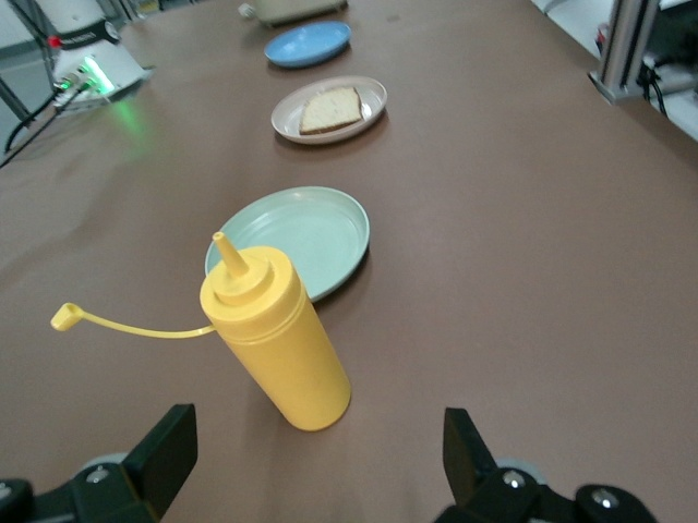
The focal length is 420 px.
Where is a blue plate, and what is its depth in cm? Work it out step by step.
Location: (311, 44)
Endpoints: (269, 58), (350, 31)
Size in pixels = √((350 − 269)² + (58 − 31)²) = 85 px
Actual size ≈ 19.3 cm
Distance = focal length × actual size / size in pixels = 420 × 19.3 / 85 = 95.4 cm
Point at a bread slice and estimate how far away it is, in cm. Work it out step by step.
Location: (333, 109)
Endpoints: (301, 117), (360, 103)
Size in pixels = √((360 − 301)² + (117 − 103)²) = 61 px
Actual size ≈ 10.1 cm
Distance = focal length × actual size / size in pixels = 420 × 10.1 / 61 = 69.5 cm
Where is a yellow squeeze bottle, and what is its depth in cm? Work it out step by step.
Location: (255, 302)
Endpoints: (236, 353), (311, 303)
Size in pixels = √((311 − 236)² + (353 − 303)²) = 90 px
Actual size ≈ 5.7 cm
Distance = focal length × actual size / size in pixels = 420 × 5.7 / 90 = 26.6 cm
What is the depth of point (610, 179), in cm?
49.2
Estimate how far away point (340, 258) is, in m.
0.477
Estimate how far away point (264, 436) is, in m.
0.362
